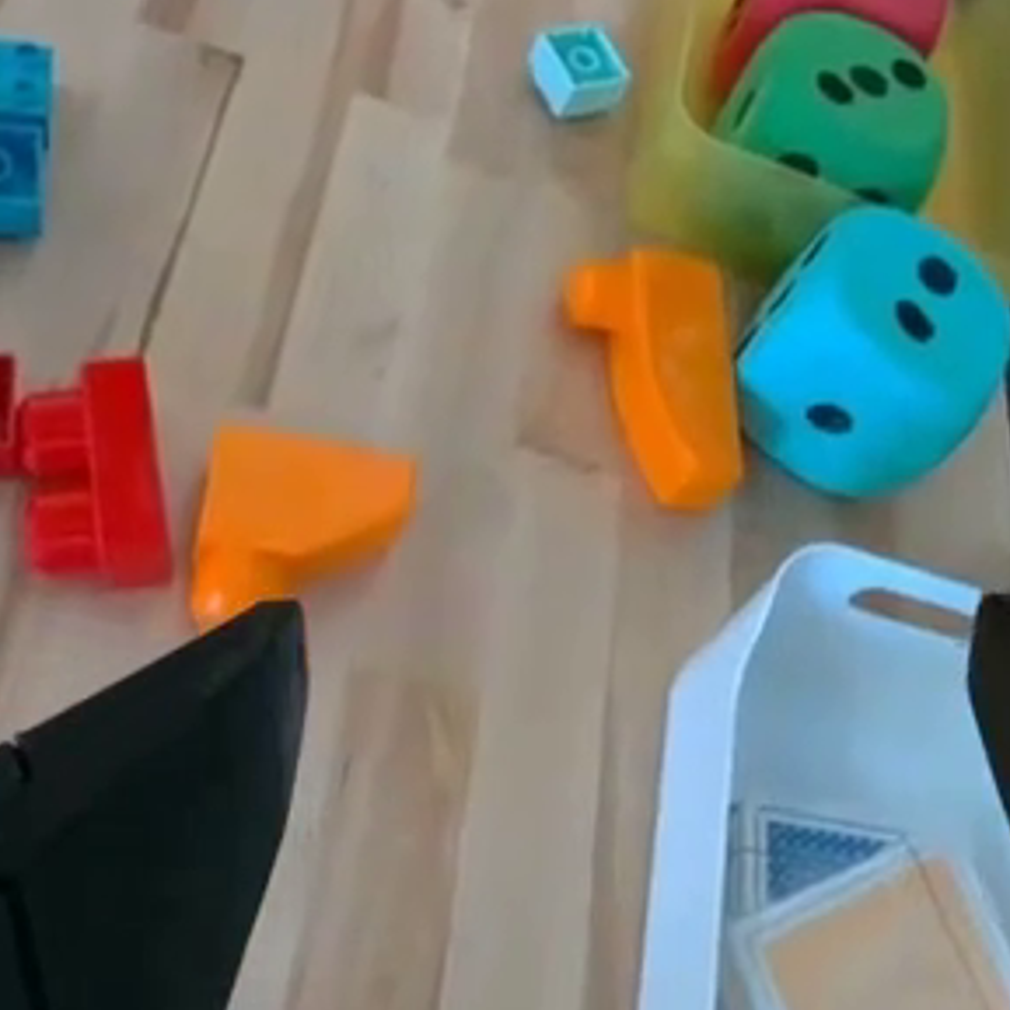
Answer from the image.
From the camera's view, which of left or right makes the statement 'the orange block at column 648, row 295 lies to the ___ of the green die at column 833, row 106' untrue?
Right.

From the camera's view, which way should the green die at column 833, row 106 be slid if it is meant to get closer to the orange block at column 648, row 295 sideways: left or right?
Left.

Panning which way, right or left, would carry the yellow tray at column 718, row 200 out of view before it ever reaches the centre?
Left.

